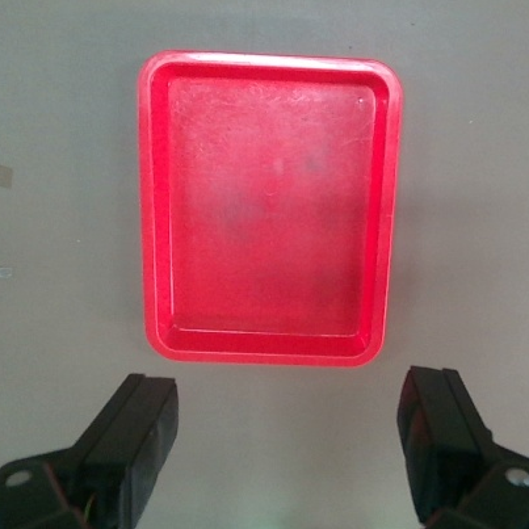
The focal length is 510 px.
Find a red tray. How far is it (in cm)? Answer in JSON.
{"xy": [271, 204], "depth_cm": 55.9}
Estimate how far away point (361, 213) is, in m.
0.562
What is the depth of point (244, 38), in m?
0.522
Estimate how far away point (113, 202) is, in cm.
55.8
